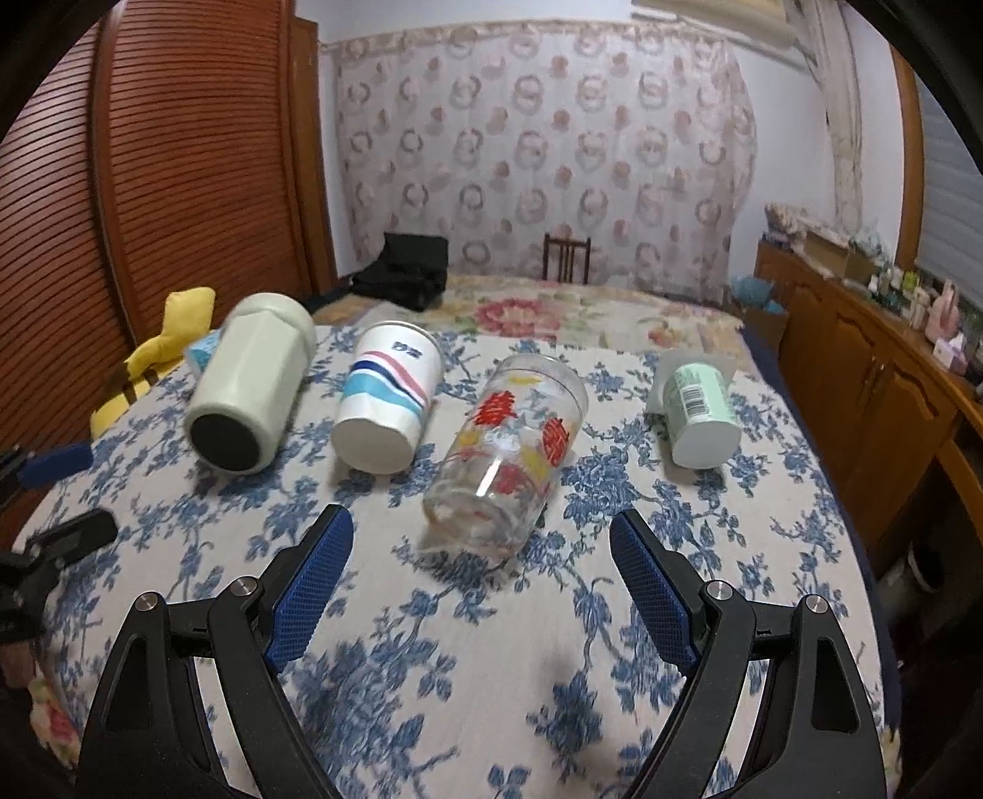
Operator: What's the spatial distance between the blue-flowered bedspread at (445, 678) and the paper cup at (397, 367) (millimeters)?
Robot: 172 millimeters
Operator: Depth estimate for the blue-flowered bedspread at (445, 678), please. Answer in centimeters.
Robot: 12.8 centimeters
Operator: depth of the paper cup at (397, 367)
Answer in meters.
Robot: 0.226 meters
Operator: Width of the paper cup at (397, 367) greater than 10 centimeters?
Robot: no
